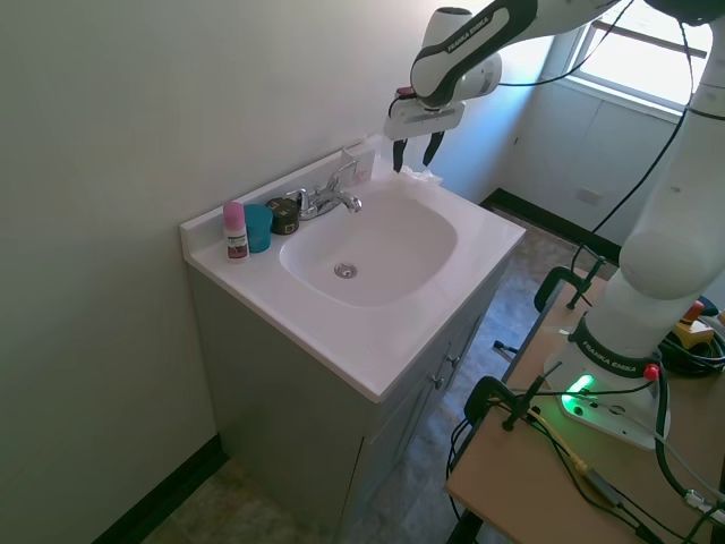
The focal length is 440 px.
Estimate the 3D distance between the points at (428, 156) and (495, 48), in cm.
40.5
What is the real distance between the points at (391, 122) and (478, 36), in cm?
28.2
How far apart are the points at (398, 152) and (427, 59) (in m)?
0.271
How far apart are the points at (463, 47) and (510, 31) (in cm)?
7.9
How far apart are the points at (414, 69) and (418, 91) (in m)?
0.037
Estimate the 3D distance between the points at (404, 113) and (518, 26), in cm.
31.5
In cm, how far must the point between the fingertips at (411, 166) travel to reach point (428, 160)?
4.4
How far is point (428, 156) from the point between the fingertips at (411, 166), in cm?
4.6
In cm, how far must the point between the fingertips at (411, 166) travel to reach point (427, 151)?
5.1
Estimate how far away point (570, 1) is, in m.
0.601
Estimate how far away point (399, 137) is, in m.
0.959
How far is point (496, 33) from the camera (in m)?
0.655
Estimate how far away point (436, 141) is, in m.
1.043
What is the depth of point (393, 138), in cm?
95.3
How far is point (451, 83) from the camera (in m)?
0.750
